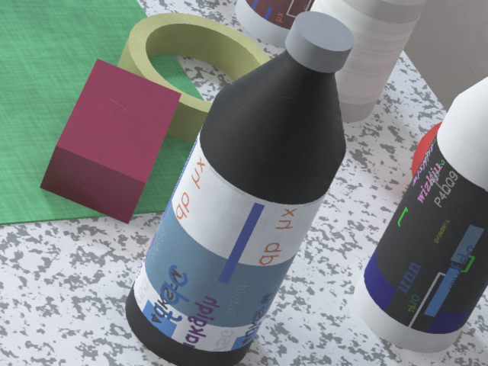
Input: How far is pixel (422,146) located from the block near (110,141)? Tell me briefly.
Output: ~0.20 meters
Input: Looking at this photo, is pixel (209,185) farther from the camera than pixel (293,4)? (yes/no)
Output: no
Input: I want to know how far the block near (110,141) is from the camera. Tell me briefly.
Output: About 1.12 meters from the camera.
